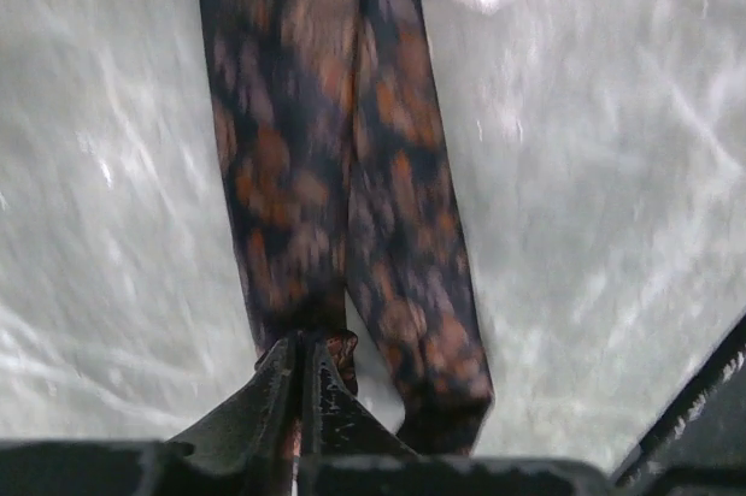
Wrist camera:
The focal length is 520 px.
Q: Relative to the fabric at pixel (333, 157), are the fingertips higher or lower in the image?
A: lower
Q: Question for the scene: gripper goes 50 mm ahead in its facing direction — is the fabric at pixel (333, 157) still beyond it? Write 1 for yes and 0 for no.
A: 0
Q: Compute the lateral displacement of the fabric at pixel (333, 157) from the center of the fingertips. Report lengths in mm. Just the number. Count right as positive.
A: 8
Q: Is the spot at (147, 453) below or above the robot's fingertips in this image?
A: below
